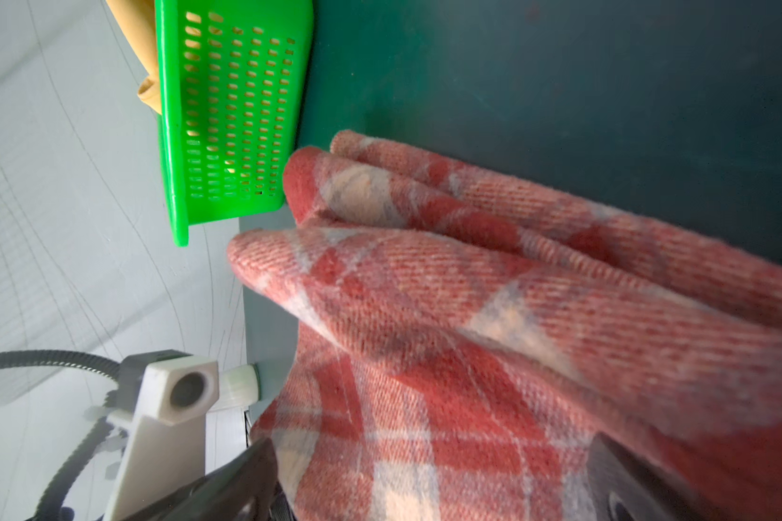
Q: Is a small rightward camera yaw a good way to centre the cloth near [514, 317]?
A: yes
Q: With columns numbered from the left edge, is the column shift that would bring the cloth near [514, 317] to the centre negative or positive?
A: negative
